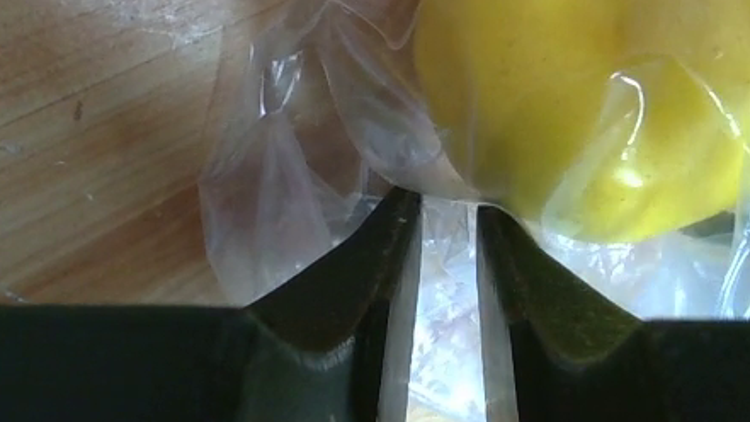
Looking at the gripper, is the glossy yellow plastic fruit off to its left or its right?
A: left B: right
B
What's the forward offset of the glossy yellow plastic fruit from the fingertips along the tool axis in mm? No need to be exact.
7 mm
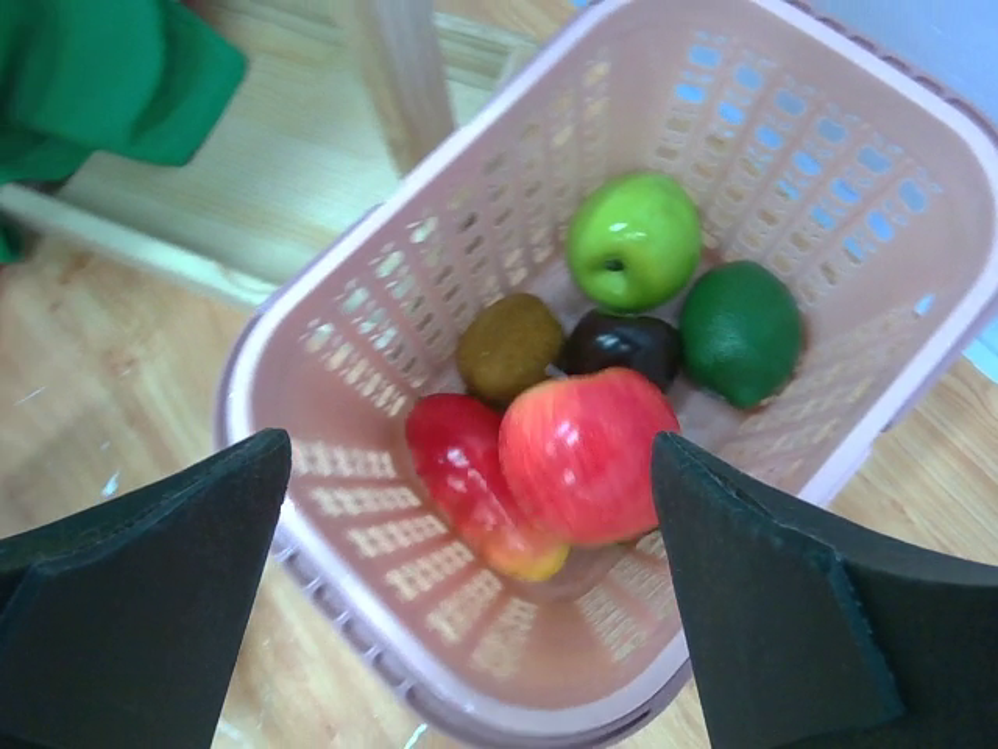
Looking at the gripper, is the light green apple at (x=632, y=250) off to its left or its right?
A: right B: left
A
What's the forward offset of the red apple at (x=577, y=436) from the fingertips along the tool axis?
A: 104 mm B: 62 mm C: 289 mm D: 173 mm
B
